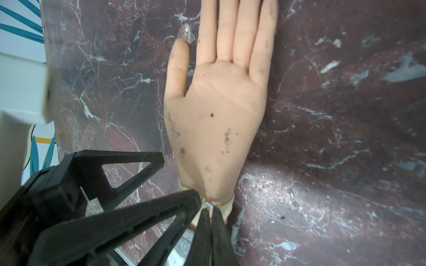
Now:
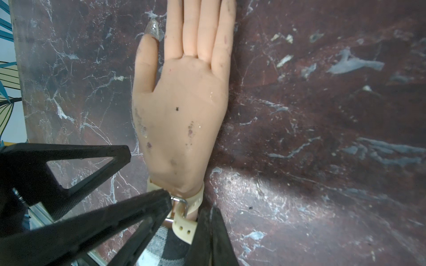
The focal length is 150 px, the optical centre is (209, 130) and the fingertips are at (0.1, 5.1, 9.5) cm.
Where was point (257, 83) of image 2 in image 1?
[296, 90]
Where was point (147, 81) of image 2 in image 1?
[179, 85]
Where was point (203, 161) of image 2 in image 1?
[237, 169]
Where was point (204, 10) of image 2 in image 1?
[243, 13]
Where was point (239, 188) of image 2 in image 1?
[270, 196]
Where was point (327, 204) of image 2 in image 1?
[373, 221]
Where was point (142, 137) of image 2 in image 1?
[175, 142]
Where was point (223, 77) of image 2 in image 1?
[263, 83]
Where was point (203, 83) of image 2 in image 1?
[240, 89]
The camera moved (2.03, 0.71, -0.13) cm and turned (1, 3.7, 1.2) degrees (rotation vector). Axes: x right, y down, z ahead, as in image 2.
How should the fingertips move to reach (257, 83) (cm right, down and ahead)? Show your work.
In image 1: (296, 90)
Lens distortion: small
With the camera's turn undone = (296, 90) rotated by (-1, -3.7, -1.2) degrees = (282, 92)
Disparity in x = 282 - 257 = 25 px
Pixels from centre = 282 - 209 = 73 px
Depth = (focal length * move right - pixels from centre * move ahead) / disparity = (150 * 2.03 - 73 * (-0.13)) / 25 = (304.5 - (-9.49)) / 25 = 313.99 / 25 = 12.6 cm
Right of the camera ≈ 4.0 cm
Down from the camera ≈ -3.7 cm
From the fingertips = (right, down, depth) - fingertips = (4.0, -3.7, 12.6) - (0.1, 5.1, 9.5) = (3.9, -8.8, 3.1) cm
Between the fingers? no
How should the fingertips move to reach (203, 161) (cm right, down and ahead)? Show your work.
In image 1: (237, 169)
Lens distortion: small
With the camera's turn undone = (237, 169) rotated by (-1, -3.7, -1.2) degrees = (228, 171)
Disparity in x = 228 - 203 = 25 px
Pixels from centre = 228 - 209 = 19 px
Depth = (focal length * move right - pixels from centre * move ahead) / disparity = (150 * 2.03 - 19 * (-0.13)) / 25 = (304.5 - (-2.47)) / 25 = 306.97 / 25 = 12.3 cm
Right of the camera = (x - centre x) * depth / focal length = (203 - 209) * 12.3 / 150 = -0.5 cm
Down from the camera = (y - centre y) * depth / focal length = (161 - 130) * 12.3 / 150 = 2.5 cm
From the fingertips = (right, down, depth) - fingertips = (-0.5, 2.5, 12.3) - (0.1, 5.1, 9.5) = (-0.6, -2.6, 2.8) cm
Between the fingers? no
